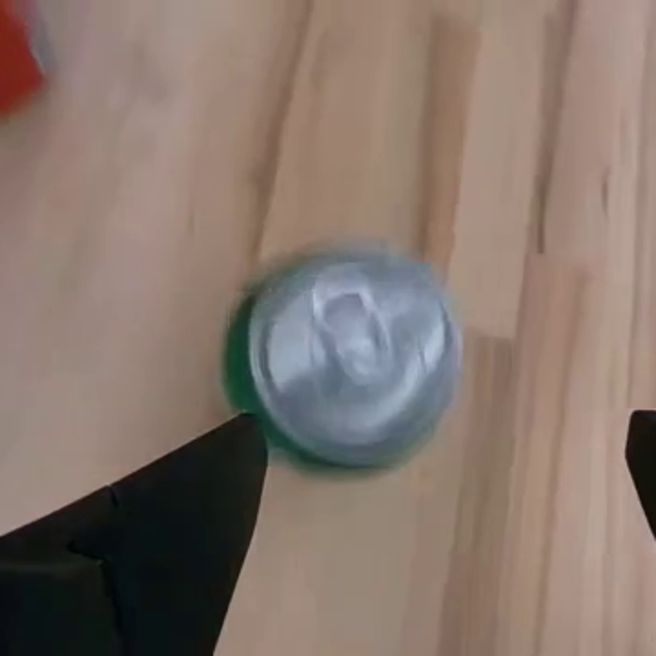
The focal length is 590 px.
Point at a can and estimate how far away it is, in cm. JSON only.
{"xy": [343, 339], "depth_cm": 14.5}
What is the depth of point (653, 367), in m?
0.331
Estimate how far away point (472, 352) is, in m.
0.296
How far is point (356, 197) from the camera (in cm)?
29.0
